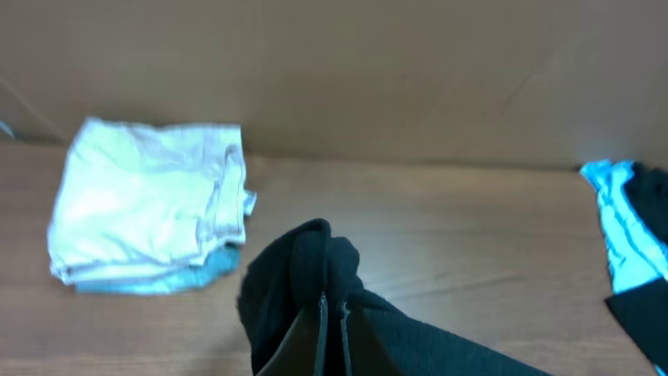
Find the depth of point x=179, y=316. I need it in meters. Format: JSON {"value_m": 0.526}
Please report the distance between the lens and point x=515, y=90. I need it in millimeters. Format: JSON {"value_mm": 564}
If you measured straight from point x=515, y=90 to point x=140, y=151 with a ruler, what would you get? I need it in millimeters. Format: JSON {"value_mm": 622}
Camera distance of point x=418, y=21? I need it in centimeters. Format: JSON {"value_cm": 43.3}
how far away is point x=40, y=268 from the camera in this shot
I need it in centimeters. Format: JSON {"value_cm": 52.9}
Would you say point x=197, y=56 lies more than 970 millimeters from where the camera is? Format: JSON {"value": false}
